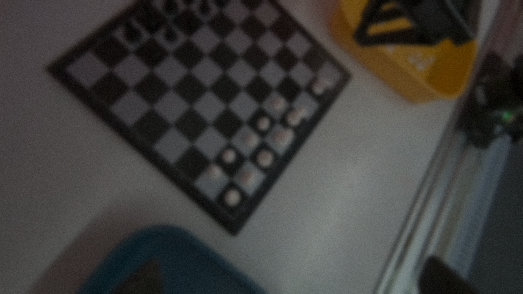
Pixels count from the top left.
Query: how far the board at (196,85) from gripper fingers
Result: approximately 29.7 cm
